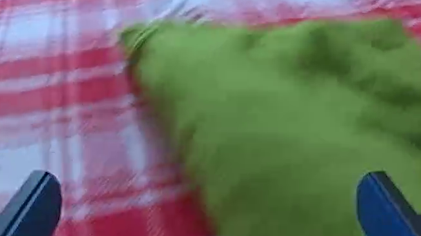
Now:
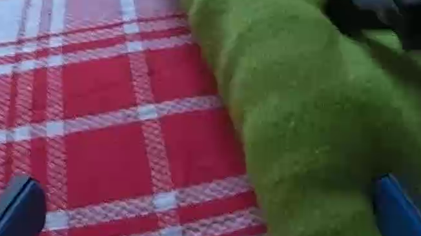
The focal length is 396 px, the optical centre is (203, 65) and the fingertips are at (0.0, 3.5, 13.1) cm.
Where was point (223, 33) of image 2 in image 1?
[216, 191]
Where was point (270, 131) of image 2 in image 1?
out of view
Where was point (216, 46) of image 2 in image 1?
[211, 201]
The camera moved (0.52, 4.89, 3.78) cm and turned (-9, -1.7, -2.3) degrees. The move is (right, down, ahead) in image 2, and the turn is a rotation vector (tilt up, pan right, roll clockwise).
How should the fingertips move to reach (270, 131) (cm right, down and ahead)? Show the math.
Same point in image 1: out of view, so can't triangulate
Depth by eye ≈ 11.8 cm
Right of the camera = (x − centre x) × depth ÷ focal length = (270 − 203) × 11.8 ÷ 396 = 2.0 cm
Down from the camera = (y − centre y) × depth ÷ focal length = (131 − 65) × 11.8 ÷ 396 = 2.0 cm
Offset = (right, down, depth) − fingertips = (2.0, 2.0, 11.8) − (0.0, 3.5, 13.1) = (2.0, -1.5, -1.3) cm
Between the fingers? maybe
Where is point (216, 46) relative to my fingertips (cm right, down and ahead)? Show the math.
Same point in image 1: (211, 201)
Lens distortion: too large to triangulate
Depth by eye ≈ 15.8 cm
Right of the camera = (x − centre x) × depth ÷ focal length = (216 − 203) × 15.8 ÷ 396 = 0.5 cm
Down from the camera = (y − centre y) × depth ÷ focal length = (46 − 65) × 15.8 ÷ 396 = -0.8 cm
Offset = (right, down, depth) − fingertips = (0.5, -0.8, 15.8) − (0.0, 3.5, 13.1) = (0.5, -4.3, 2.7) cm
Between the fingers? no
